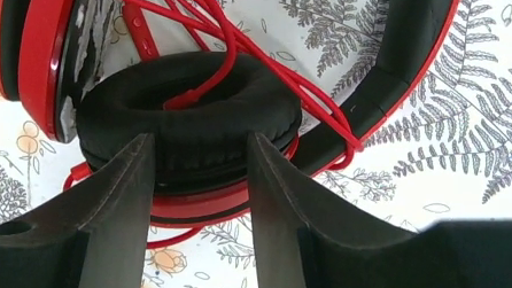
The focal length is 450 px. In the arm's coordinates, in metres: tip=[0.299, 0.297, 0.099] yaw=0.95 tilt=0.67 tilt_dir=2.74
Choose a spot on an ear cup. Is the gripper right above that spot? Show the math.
Ear cup: pixel (199, 140)
Where the gripper would land: (205, 139)
Offset right in the image ≈ -0.002 m
Offset up in the image ≈ 0.000 m
Image right, in the arm's axes = (cos(yaw), sin(yaw)) = (cos(0.95), sin(0.95)) = (0.582, 0.813)
Image up, in the arm's axes = (-sin(yaw), cos(yaw)) = (-0.813, 0.582)
Move = offset right * image right + offset up * image up = -0.002 * (0.582, 0.813) + 0.000 * (-0.813, 0.582) = (-0.001, -0.002) m
New position = tip + move = (0.299, 0.297) + (-0.001, -0.002) = (0.298, 0.295) m
Length of the move = sqrt((-0.001)^2 + (-0.002)^2) = 0.002 m
Lined up (within 0.02 m)? 0.002 < 0.02, so yes
